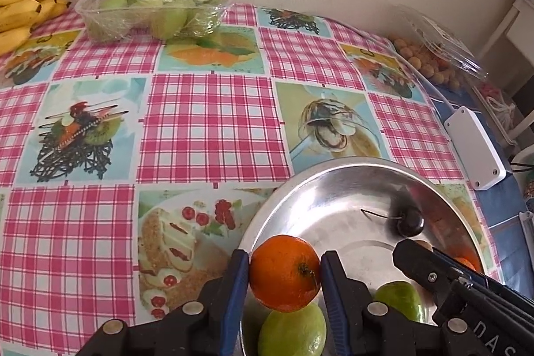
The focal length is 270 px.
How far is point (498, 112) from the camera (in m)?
0.45
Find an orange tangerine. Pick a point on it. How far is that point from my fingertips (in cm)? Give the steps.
Where the fingertips would meet: pixel (281, 256), depth ~ 13.1 cm
Orange tangerine: pixel (285, 273), depth ~ 11.7 cm
Ahead = object depth - fingertip depth = 11.7 - 13.1 = -1.4 cm
Right of the fingertips ~ 0.2 cm
Down from the fingertips ~ 0.4 cm
Total distance = sqrt(ahead**2 + right**2 + down**2) = sqrt((-1.4)**2 + 0.2**2 + 0.4**2) = 1.5 cm
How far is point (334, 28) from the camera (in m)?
0.39
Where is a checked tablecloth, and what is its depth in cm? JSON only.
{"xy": [210, 122], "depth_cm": 22.7}
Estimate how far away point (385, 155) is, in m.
0.27
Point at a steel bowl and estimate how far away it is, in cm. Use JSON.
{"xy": [321, 192], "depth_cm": 20.3}
